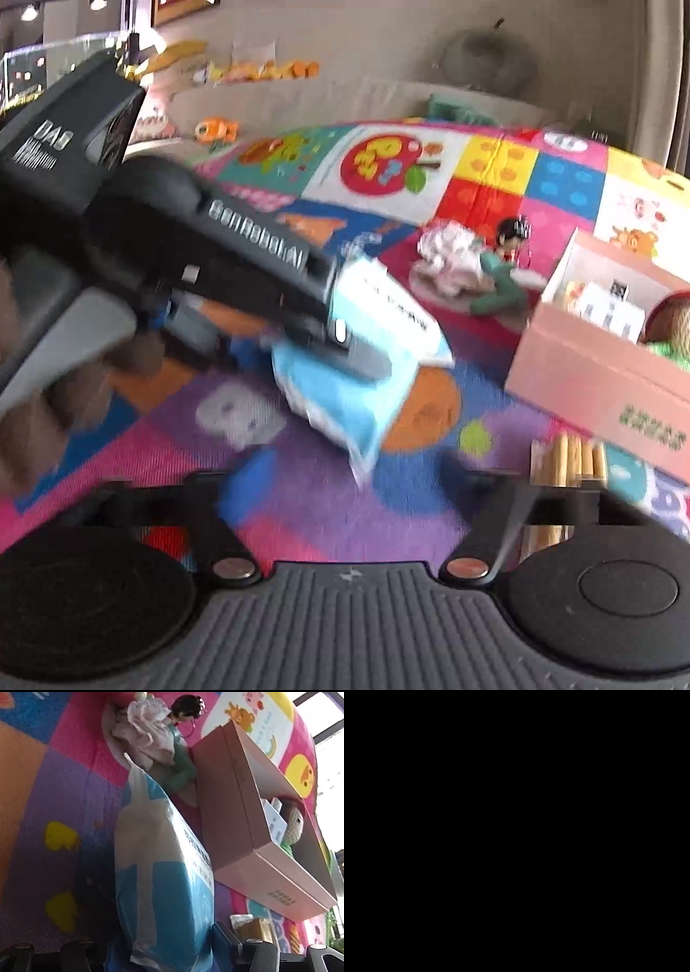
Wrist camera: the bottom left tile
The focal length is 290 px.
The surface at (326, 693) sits 102.1 inches from the camera.
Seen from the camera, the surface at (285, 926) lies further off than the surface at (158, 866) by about 8.6 inches.
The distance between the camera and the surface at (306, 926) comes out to 15.8 inches.
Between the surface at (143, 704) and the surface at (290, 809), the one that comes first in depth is the surface at (143, 704).
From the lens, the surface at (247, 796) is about 10.3 inches away.
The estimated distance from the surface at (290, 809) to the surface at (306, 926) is 7.4 inches.
